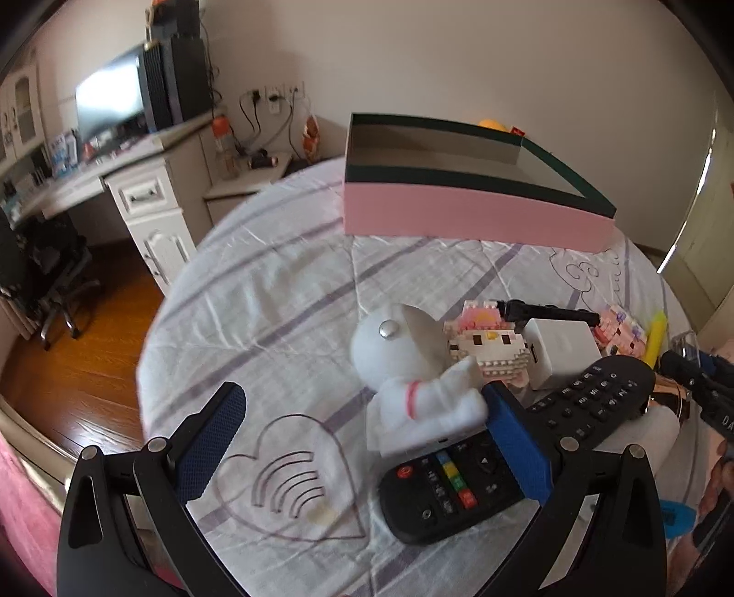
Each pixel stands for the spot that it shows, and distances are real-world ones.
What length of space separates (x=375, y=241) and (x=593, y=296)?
0.198m

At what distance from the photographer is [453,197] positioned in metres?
0.199

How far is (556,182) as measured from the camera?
285 mm

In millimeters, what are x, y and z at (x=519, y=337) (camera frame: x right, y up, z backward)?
(84, -18, -133)

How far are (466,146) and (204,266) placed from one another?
39.5 cm

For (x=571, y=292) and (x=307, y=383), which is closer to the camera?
(x=307, y=383)

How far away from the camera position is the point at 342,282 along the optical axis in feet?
0.613

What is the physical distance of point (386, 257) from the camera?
20.6 centimetres

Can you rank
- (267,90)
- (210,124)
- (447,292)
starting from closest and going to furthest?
(447,292), (210,124), (267,90)

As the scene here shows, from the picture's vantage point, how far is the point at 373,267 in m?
0.198

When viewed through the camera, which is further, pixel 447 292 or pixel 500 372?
pixel 447 292

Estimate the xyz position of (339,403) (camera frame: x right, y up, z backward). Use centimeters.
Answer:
(-1.0, -4.9, -12.9)

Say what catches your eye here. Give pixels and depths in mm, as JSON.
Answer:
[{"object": "white figurine", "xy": [413, 391], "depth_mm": 94}]

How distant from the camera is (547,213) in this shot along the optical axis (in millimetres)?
203

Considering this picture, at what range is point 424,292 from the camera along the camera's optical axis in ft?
0.598

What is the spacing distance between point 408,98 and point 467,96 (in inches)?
10.99

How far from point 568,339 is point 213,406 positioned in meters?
0.182

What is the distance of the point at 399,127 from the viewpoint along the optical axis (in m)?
0.352
